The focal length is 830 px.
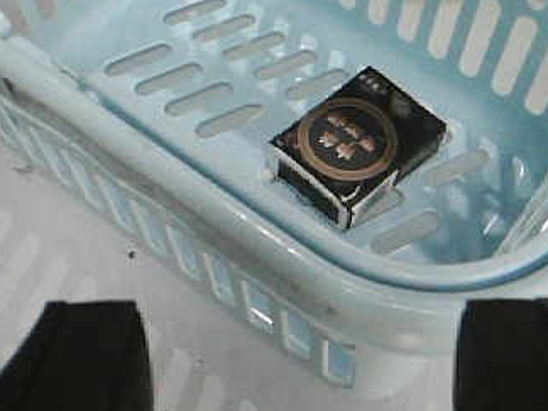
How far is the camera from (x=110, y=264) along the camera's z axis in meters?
0.405

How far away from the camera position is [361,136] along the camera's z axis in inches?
15.72

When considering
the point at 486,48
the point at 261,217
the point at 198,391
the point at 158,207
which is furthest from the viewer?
the point at 486,48

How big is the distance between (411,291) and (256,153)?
0.786 ft

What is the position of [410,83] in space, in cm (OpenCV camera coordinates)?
(7.4, -6.6, 44.7)

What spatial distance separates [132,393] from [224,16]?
39.3 cm

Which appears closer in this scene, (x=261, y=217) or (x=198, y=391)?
(x=261, y=217)

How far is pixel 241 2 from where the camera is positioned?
478 mm

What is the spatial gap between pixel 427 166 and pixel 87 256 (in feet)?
0.574

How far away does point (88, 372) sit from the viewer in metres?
0.097

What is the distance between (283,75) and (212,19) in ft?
0.188

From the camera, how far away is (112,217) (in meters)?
0.394

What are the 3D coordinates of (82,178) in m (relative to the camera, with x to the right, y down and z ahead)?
(-0.085, -0.012, 0.370)

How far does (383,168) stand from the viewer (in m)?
0.392

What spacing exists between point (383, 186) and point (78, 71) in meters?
0.180

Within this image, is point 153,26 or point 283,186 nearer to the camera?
point 283,186

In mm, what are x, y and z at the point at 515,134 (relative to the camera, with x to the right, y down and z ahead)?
(124, -37, 427)

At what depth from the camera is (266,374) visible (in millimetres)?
380

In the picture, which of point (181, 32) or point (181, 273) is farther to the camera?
point (181, 32)

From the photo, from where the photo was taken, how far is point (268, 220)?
208 mm

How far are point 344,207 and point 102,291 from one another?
122 millimetres

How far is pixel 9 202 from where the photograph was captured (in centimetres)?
42.1

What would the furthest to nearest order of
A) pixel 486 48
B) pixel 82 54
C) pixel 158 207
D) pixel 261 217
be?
pixel 82 54
pixel 486 48
pixel 158 207
pixel 261 217
